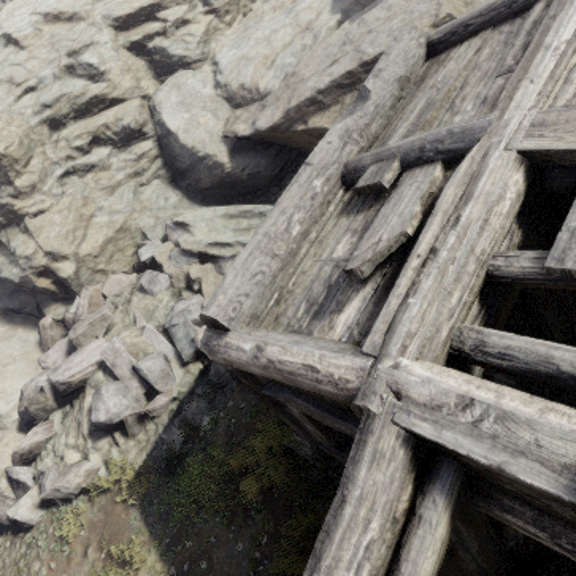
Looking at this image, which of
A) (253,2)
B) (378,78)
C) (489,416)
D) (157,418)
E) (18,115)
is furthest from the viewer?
(253,2)

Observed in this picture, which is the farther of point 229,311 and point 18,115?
point 18,115

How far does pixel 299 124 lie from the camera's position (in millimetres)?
9376

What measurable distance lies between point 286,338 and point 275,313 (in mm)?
720

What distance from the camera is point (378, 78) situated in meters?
5.92

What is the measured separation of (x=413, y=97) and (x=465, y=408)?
4070mm

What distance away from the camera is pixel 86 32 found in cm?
1121

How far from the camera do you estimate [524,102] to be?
13.1 feet

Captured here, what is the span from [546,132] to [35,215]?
416 inches

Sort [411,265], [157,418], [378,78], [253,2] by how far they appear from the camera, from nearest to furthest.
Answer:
[411,265]
[378,78]
[157,418]
[253,2]

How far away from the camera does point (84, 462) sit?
9.14 m

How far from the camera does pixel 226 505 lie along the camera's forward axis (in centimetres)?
750

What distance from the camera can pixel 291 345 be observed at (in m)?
4.07

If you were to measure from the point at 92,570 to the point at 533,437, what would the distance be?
25.4 ft

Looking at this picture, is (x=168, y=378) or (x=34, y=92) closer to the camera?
(x=168, y=378)

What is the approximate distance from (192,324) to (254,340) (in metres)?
5.06

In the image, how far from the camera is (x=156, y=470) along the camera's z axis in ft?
28.2

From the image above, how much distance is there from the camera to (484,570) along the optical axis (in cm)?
431

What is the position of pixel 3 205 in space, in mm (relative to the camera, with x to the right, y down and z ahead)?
(-6621, -1924, 11030)

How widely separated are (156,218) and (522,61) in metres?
8.89

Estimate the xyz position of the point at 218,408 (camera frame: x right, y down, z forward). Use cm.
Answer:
(-121, 198, 861)

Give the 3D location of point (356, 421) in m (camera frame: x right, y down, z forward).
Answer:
(0.51, 1.04, 4.22)

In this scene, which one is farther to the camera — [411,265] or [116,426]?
[116,426]
